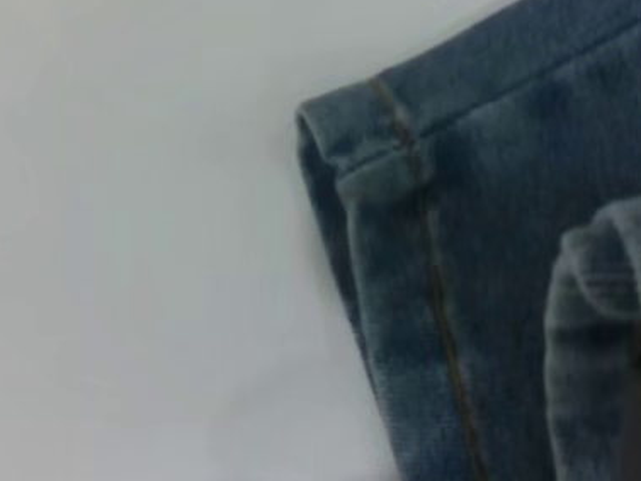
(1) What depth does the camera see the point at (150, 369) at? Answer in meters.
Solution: 0.188 m
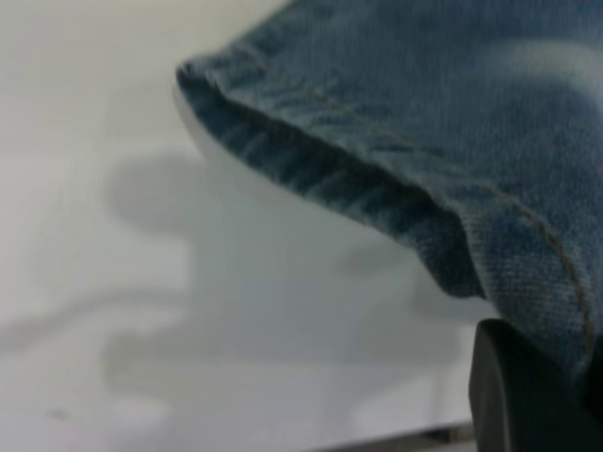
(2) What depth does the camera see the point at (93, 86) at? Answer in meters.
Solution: 0.214 m
